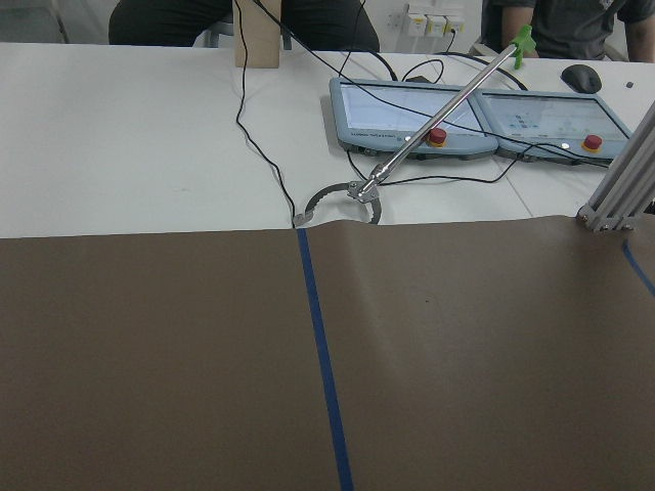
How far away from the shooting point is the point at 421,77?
1.055 m

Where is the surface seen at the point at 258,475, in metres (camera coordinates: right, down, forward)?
(-0.054, 0.175, 0.367)

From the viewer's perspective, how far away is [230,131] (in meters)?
0.858

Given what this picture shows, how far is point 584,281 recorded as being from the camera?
0.546 metres

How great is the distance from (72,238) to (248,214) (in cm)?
26.1

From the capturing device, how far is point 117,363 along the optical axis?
41.7 cm

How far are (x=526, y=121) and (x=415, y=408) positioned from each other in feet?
2.379

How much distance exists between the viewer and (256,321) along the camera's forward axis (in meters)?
0.462

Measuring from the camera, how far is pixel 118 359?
1.377ft

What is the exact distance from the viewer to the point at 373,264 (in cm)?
52.9

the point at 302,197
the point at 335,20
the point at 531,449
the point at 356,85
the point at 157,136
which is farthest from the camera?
the point at 335,20

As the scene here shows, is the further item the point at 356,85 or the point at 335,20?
the point at 335,20

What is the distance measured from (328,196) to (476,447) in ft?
1.481

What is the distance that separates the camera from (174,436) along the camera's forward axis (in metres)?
0.380

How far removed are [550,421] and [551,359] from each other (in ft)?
0.224

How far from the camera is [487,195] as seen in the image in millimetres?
811

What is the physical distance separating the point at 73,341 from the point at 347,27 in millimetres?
1013

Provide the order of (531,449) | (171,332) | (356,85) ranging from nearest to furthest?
(531,449) < (171,332) < (356,85)

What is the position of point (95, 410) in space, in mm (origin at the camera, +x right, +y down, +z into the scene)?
(-189, 132, 387)

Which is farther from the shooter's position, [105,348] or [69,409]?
[105,348]

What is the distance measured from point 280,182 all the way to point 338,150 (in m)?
0.141

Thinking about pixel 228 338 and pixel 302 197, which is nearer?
pixel 228 338

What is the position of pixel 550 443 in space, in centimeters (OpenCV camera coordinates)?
(19.1, 16.8, 40.9)
